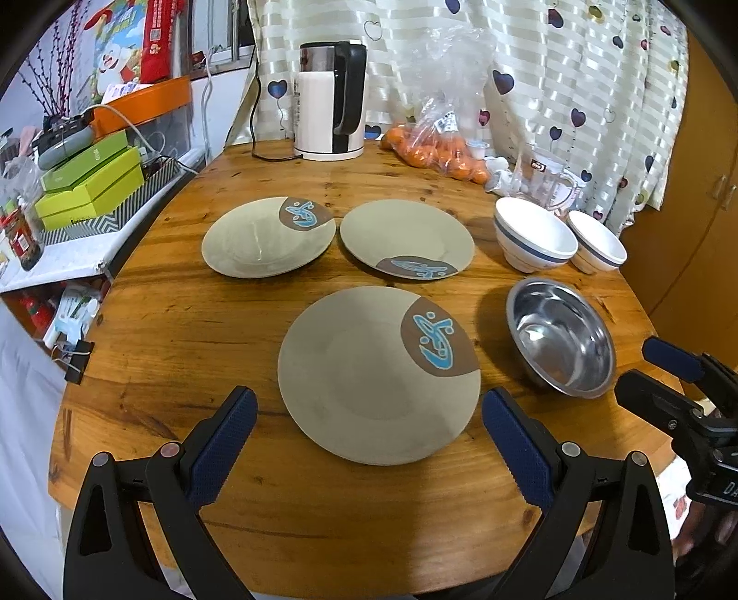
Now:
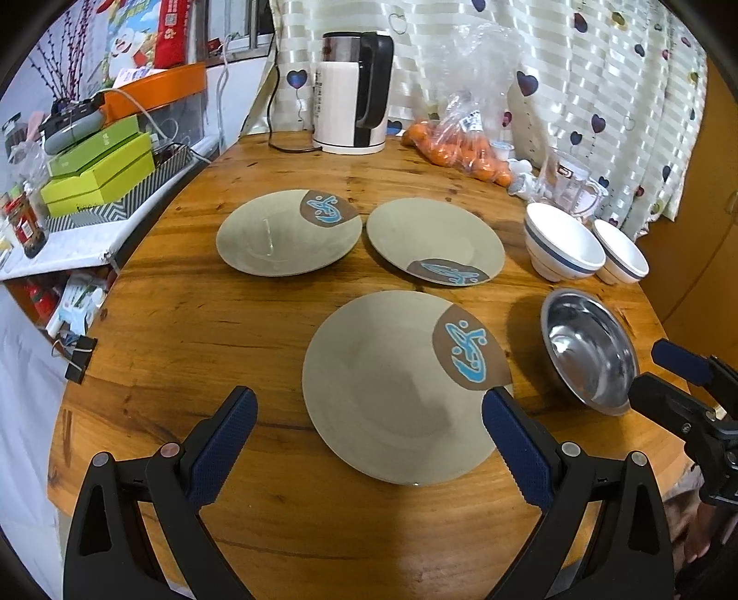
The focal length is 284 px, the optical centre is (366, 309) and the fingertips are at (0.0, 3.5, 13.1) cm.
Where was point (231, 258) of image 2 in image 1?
[216, 263]
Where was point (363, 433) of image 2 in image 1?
[334, 417]
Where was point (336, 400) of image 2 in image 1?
[310, 388]
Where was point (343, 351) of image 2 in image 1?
[315, 344]
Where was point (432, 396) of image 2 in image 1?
[401, 382]
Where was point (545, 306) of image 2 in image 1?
[512, 295]
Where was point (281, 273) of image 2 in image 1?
[261, 275]
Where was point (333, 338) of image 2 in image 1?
[306, 332]
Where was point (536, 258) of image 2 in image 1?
[507, 250]
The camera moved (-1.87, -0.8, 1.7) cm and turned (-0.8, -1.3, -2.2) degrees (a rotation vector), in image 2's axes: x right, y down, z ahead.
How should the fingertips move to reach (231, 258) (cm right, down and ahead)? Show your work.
In image 1: (216, 263)
Lens distortion: too large to triangulate
Depth by eye ≈ 23.8 cm
Right of the camera ≈ -12.5 cm
Down from the camera ≈ -4.7 cm
From the fingertips = (right, down, depth) - fingertips = (-12.5, -4.7, 23.8) - (0.0, 3.5, 13.1) = (-12.5, -8.2, 10.7) cm
Between the fingers? no
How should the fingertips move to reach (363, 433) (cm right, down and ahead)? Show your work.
In image 1: (334, 417)
Lens distortion: too large to triangulate
Depth by eye ≈ 16.4 cm
Right of the camera ≈ -0.2 cm
Down from the camera ≈ 7.7 cm
From the fingertips = (right, down, depth) - fingertips = (-0.2, 7.7, 16.4) - (0.0, 3.5, 13.1) = (-0.2, 4.2, 3.3) cm
Between the fingers? no
